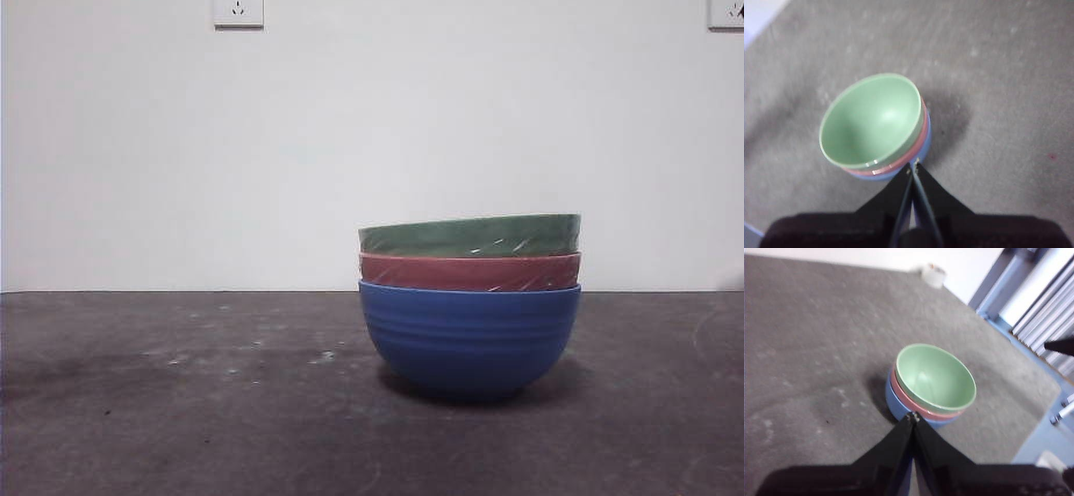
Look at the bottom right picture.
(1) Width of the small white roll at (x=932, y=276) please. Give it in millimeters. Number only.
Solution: 122
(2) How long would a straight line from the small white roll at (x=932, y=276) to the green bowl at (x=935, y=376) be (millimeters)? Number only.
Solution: 719
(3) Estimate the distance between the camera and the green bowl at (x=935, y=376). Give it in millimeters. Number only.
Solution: 487
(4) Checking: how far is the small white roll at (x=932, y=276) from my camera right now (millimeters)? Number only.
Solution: 1053
